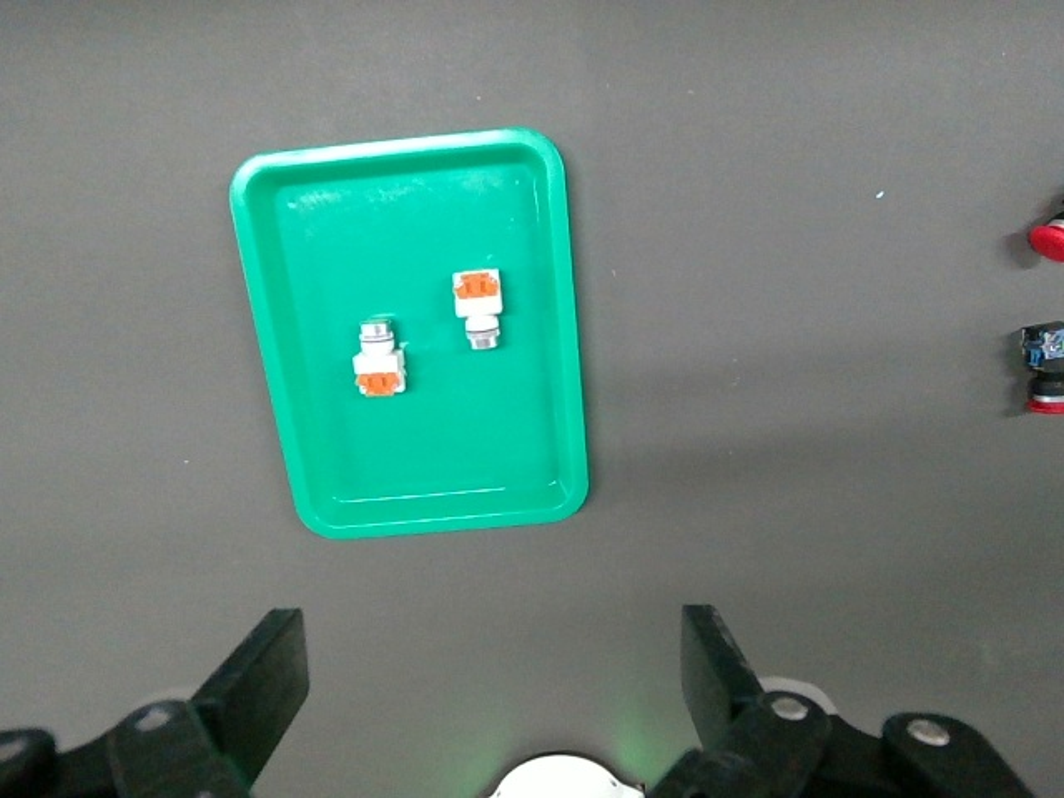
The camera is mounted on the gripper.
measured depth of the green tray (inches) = 21
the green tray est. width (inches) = 10
